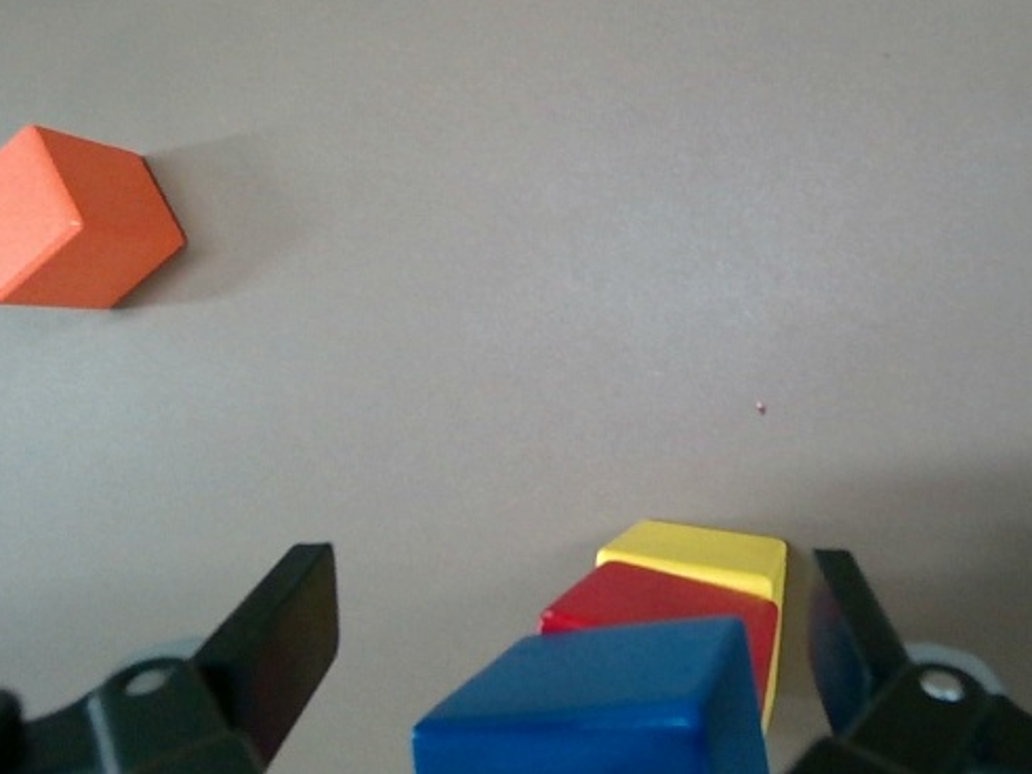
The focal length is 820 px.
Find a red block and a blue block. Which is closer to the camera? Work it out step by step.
Red block: at (618, 596), depth ~ 19.0 cm
Blue block: at (618, 701), depth ~ 12.4 cm
Depths: 12.4 < 19.0
Closer: blue block
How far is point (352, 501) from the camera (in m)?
0.306
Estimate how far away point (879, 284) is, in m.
0.262
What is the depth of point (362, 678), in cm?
29.7
